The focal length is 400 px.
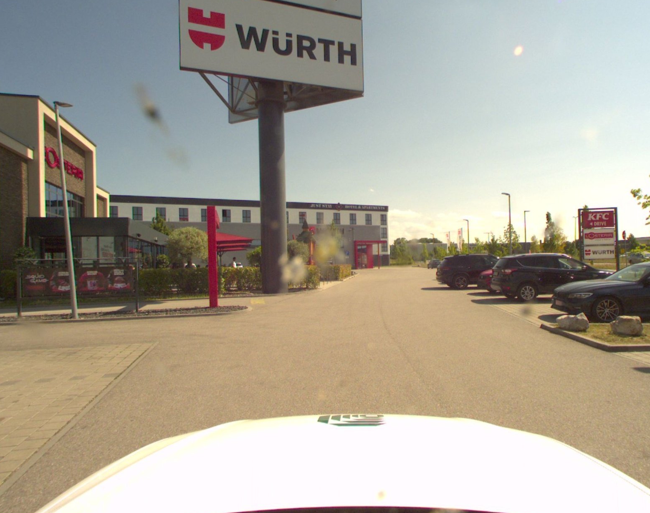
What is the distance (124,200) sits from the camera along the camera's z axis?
254ft

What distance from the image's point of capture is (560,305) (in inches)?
404

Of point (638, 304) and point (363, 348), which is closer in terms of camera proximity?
point (363, 348)

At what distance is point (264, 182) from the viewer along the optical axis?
19.0 meters

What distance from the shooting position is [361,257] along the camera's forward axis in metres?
66.4

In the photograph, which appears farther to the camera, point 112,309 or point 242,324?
point 112,309

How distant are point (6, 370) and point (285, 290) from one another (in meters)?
13.1

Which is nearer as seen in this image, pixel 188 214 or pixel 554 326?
pixel 554 326

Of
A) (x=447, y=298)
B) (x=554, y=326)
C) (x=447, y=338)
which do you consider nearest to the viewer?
(x=447, y=338)

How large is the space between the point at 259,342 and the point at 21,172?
722 inches

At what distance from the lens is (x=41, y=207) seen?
20.5m

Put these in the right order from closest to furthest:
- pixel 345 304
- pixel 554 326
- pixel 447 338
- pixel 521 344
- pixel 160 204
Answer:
pixel 521 344 < pixel 447 338 < pixel 554 326 < pixel 345 304 < pixel 160 204

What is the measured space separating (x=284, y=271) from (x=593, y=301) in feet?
41.7

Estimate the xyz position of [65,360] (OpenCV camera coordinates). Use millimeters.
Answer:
(-4138, 1658, 6714)

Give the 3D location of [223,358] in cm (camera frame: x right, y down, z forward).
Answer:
(-162, 163, 667)

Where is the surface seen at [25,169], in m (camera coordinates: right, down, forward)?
(-14.14, -4.08, 20.09)

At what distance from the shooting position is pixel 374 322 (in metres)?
10.1

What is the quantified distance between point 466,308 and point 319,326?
5323mm

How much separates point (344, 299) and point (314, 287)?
4.86 m

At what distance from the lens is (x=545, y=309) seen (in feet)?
38.8

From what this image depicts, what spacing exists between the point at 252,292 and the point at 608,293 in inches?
585

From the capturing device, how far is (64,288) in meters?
12.6

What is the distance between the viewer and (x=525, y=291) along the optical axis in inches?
545
